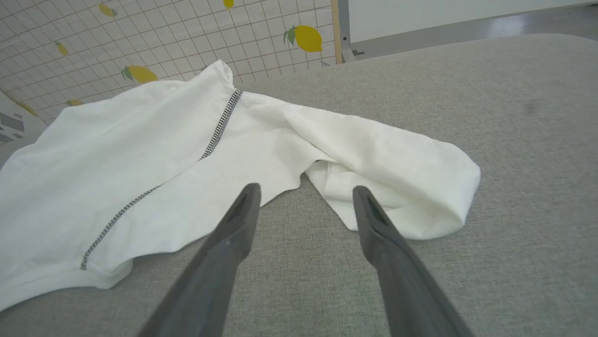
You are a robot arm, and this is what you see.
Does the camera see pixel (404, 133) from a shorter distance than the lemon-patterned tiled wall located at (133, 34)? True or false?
True.
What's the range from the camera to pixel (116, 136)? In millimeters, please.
Roughly 245 millimeters.
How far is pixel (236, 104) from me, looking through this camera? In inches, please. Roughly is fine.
Pixel (236, 104) sits about 10 inches away.
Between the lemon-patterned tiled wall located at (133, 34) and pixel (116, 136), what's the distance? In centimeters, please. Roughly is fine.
Around 70 centimeters.
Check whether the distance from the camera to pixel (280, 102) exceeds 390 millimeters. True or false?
False.
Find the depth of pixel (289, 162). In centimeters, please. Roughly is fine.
Estimated at 22 centimeters.
